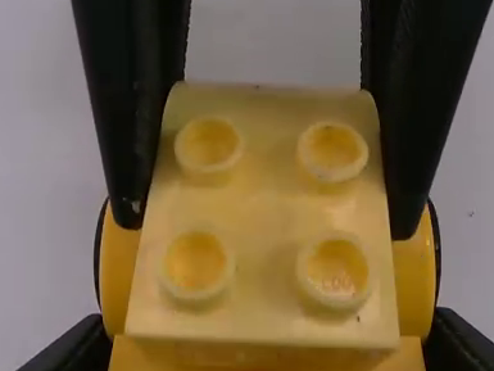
> If I'm the end effector, what's the offset to the pale yellow four-stud block seen at (264,217) from my fingertips? Use cm.
Left 0.1 cm, up 3.3 cm, back 0.9 cm
